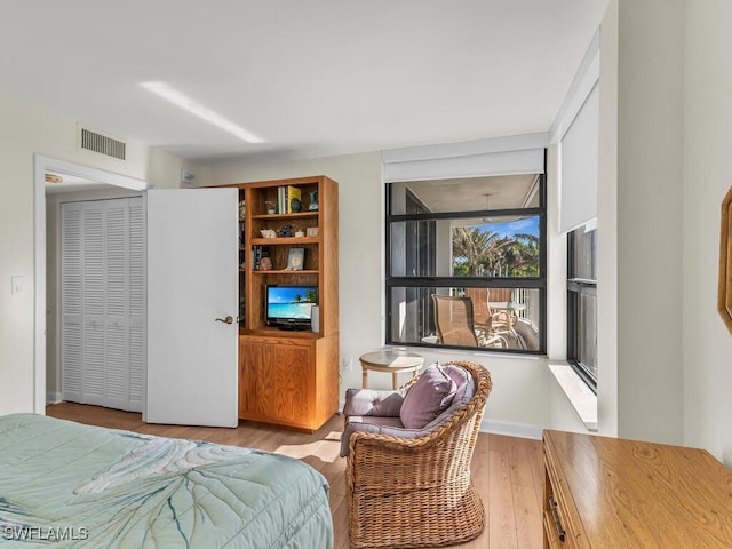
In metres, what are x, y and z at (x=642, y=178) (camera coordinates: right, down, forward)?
(1.06, -0.37, 1.49)

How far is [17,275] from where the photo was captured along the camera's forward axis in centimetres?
255

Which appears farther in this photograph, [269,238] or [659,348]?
[269,238]

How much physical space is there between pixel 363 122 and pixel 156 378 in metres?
2.85

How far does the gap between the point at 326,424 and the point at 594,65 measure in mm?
3185

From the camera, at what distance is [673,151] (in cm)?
147

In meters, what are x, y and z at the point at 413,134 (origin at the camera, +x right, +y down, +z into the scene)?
(0.39, -1.14, 3.17)

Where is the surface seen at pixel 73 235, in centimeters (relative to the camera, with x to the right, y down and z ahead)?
(-314, -42, 418)

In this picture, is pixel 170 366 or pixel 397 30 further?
pixel 170 366

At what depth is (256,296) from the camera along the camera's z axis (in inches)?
147

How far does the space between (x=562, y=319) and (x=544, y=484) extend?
215 centimetres

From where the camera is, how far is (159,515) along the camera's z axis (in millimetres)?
1077

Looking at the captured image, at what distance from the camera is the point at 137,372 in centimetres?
391

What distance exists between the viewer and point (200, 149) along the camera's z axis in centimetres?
356

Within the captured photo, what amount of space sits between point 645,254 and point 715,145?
0.43 metres

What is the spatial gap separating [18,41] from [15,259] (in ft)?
4.45

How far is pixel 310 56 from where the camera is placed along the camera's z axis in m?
2.02

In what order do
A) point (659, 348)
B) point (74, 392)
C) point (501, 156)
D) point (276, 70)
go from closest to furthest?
point (659, 348)
point (276, 70)
point (501, 156)
point (74, 392)

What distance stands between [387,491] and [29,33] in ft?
9.06

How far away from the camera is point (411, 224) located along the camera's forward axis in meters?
3.65

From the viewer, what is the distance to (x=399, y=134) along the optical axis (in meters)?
3.17

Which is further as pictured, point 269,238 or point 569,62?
point 269,238

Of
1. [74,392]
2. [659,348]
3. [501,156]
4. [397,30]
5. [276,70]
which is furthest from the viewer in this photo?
[74,392]
